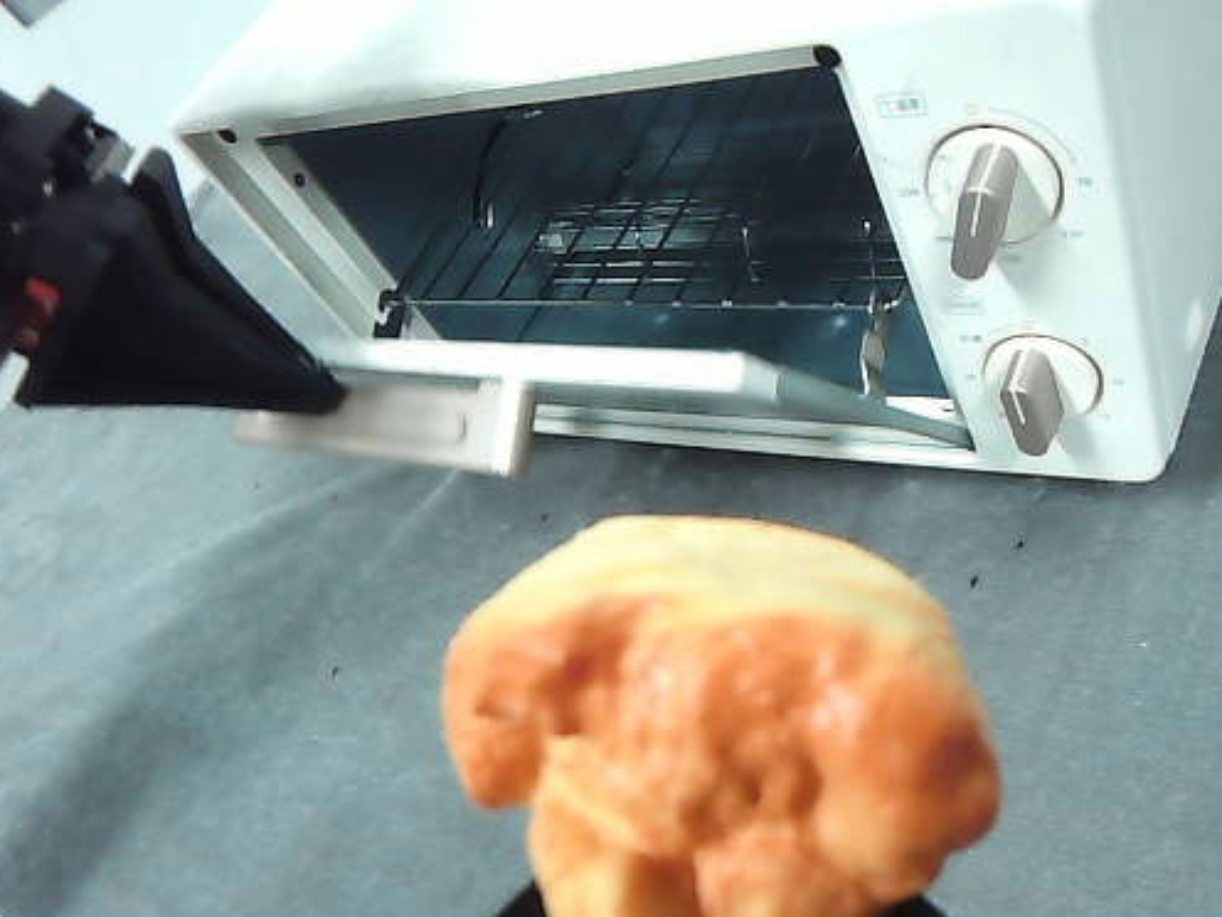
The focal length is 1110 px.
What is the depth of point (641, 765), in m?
0.08
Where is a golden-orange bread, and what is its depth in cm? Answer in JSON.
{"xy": [718, 743], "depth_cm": 8.3}
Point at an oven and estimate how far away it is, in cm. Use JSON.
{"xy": [1137, 149], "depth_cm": 28.2}
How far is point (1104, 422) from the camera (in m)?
0.36
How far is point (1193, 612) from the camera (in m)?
0.37
